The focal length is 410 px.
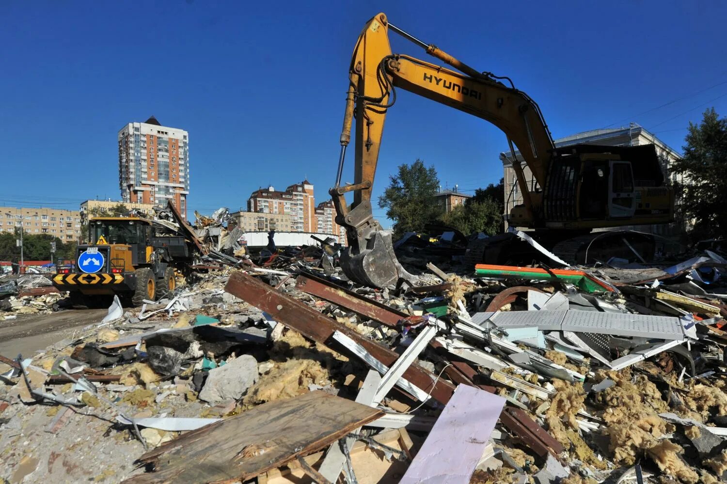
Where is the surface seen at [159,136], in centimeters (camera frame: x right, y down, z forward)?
(-2803, -1453, 5634)

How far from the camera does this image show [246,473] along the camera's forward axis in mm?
2031

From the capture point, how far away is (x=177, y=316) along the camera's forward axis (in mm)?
6328

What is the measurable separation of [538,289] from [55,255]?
188 ft

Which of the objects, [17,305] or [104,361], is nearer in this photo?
[104,361]

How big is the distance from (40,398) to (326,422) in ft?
8.55

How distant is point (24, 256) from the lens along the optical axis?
174ft

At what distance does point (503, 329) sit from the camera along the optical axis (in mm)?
3816

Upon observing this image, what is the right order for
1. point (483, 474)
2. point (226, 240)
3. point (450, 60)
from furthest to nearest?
point (226, 240) → point (450, 60) → point (483, 474)

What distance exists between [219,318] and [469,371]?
12.4ft

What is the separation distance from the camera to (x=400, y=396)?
305cm

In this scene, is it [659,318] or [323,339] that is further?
[659,318]

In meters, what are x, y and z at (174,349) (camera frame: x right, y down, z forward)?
(-1.83, 1.05, 3.98)

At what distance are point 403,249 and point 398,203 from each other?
79.2ft

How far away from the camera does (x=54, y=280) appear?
9219 millimetres

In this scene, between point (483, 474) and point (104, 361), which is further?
point (104, 361)

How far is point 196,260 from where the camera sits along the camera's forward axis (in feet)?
47.0

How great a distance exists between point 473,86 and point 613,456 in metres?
6.70

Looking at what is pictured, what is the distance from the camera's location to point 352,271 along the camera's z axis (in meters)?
5.74

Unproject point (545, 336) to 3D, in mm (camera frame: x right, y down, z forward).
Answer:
(1703, 884, 3834)

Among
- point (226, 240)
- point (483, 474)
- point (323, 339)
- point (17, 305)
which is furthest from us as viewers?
point (226, 240)

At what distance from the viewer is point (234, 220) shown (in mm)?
18500

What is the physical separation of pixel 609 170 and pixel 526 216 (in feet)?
5.92
